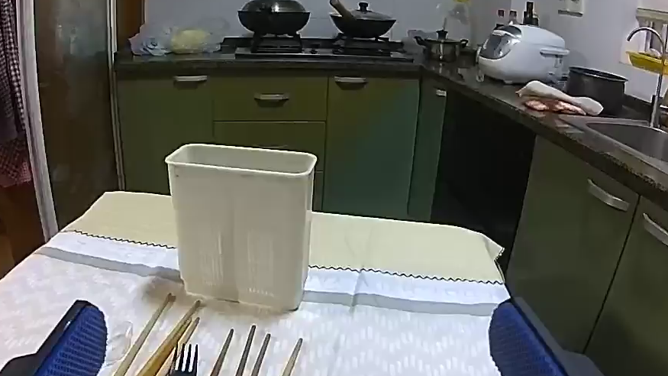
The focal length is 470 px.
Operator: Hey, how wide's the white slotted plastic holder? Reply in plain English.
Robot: Somewhere near 136 millimeters.
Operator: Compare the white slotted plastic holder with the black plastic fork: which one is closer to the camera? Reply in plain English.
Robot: The nearer one is the black plastic fork.
